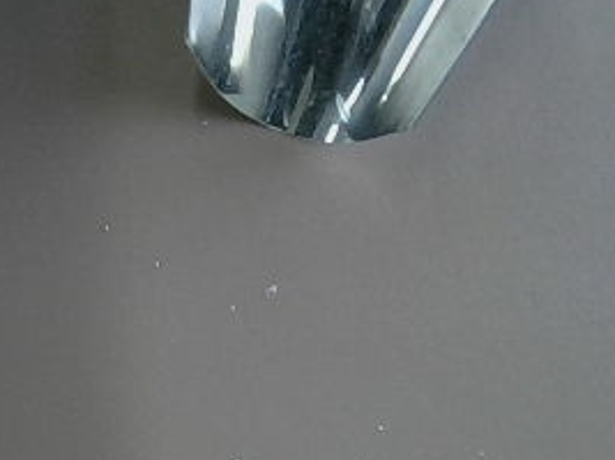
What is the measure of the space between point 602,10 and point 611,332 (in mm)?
93

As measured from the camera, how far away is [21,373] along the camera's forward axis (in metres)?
0.318

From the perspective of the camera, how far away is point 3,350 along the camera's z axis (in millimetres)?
317

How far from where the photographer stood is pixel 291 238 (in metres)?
0.320

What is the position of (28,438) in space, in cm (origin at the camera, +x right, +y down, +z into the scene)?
(-8.6, 6.4, 31.9)

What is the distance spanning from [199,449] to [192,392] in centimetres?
1.8

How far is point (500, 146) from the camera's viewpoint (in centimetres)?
32.2

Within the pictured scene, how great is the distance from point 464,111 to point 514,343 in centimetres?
7.0

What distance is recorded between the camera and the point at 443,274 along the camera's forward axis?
0.322m

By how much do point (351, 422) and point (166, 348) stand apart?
0.198 feet

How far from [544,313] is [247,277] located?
0.089 m

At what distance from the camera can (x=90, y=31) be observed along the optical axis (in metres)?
0.315

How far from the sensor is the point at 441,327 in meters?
0.323

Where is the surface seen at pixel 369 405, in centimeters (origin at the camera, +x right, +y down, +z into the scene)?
(1.9, 5.3, 32.3)

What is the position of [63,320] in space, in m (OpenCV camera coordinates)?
(-0.074, 0.027, 0.318)

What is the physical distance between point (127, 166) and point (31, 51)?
0.044 meters

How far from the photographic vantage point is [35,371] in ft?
1.043

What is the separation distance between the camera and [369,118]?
0.994 ft
